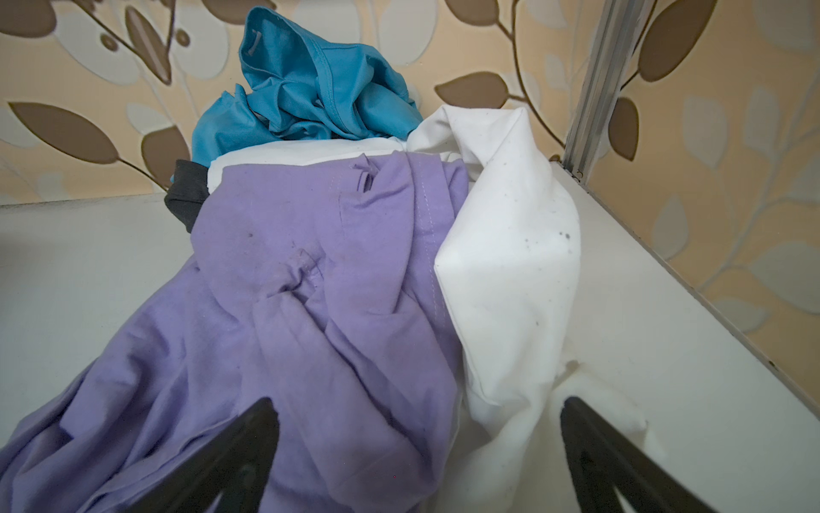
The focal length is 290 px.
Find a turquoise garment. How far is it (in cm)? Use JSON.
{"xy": [329, 89], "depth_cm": 28.7}
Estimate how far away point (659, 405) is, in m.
0.188
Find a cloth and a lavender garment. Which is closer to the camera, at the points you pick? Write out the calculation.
Cloth: pixel (186, 196), depth ~ 26.5 cm
Lavender garment: pixel (300, 312), depth ~ 15.4 cm
Compare the depths: 15.4 < 26.5
Closer: lavender garment
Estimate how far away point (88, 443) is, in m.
0.136
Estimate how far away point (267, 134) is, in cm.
30.0
